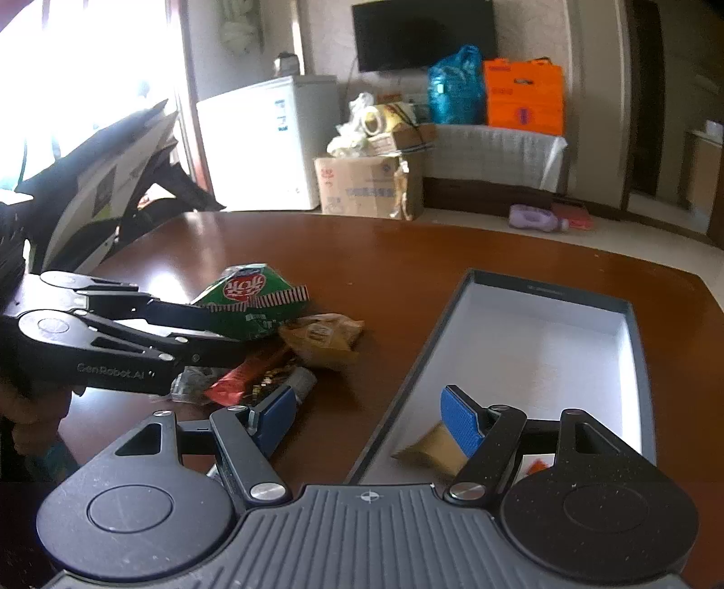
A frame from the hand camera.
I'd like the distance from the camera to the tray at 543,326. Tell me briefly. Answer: Its depth is about 290 mm.
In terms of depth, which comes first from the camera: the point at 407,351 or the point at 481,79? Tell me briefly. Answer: The point at 407,351 sits closer.
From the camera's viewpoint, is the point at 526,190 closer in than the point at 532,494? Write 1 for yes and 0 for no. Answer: 0
